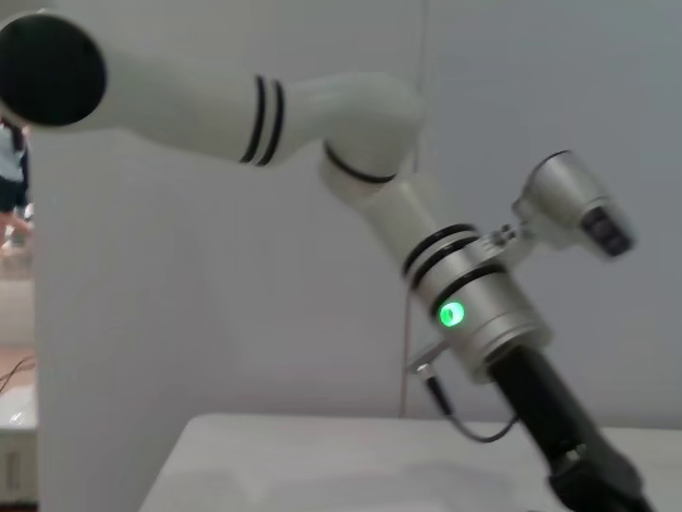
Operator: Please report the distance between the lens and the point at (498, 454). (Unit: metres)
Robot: approx. 0.726 m
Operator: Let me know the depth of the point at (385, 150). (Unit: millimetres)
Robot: approx. 513 mm
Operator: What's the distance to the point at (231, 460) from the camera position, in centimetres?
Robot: approx. 67.7 cm
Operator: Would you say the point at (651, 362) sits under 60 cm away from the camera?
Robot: no
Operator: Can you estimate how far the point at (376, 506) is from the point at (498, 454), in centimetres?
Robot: approx. 17.0 cm
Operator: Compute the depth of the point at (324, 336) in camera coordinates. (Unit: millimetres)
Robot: approx. 791 mm
